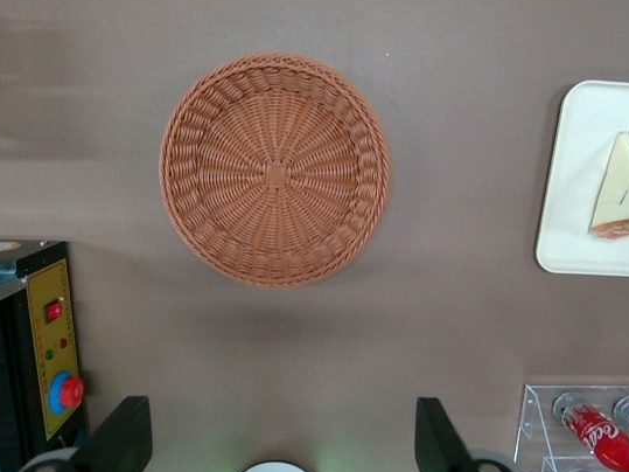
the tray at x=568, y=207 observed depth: 64 centimetres
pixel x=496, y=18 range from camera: 60 centimetres
